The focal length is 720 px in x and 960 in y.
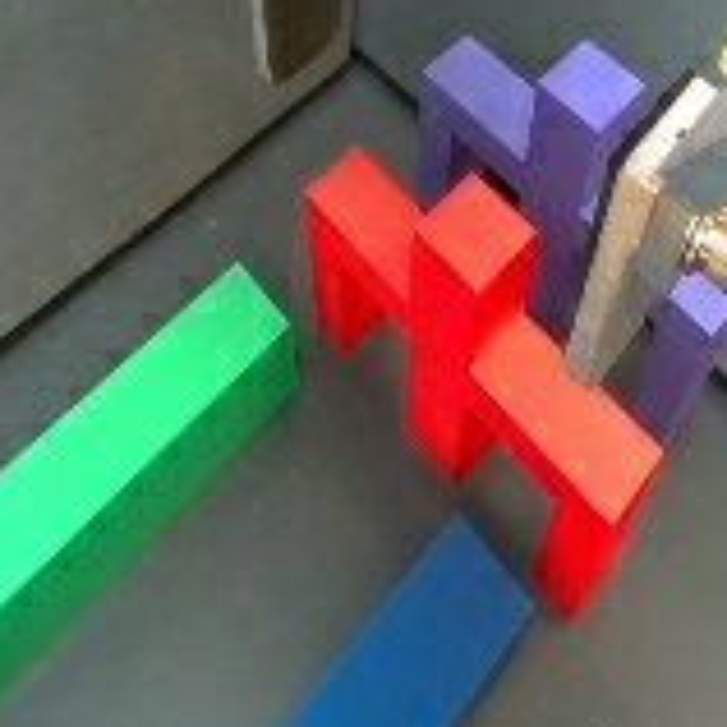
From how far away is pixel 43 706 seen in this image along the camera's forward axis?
0.275 metres

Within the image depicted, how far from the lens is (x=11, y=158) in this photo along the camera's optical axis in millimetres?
335

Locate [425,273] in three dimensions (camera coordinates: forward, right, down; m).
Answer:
(0.248, 0.022, -0.023)

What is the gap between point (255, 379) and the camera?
305mm

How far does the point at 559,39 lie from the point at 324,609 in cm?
22.2

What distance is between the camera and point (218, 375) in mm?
295

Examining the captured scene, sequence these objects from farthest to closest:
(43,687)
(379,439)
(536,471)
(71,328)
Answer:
(71,328), (379,439), (43,687), (536,471)

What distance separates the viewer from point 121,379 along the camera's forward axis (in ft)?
0.966

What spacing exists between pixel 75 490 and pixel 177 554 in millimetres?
46

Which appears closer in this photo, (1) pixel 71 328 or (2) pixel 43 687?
(2) pixel 43 687

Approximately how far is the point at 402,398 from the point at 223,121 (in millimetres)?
153

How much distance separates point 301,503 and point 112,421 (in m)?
0.080

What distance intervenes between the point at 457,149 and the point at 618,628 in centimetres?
17.4

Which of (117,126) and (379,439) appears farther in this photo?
(117,126)

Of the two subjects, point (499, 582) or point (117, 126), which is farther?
point (117, 126)

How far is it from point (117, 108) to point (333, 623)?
0.705 ft

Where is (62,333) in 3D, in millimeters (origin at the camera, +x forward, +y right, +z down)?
(349, -144, -11)

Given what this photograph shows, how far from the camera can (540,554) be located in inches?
10.91

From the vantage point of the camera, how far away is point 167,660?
0.280 meters

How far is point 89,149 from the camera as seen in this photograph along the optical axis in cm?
35.0

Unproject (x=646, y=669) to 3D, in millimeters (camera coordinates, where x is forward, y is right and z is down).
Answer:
(275, 108, 88)

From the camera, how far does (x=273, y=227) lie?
376 millimetres

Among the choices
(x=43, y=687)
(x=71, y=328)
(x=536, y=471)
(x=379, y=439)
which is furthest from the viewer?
(x=71, y=328)
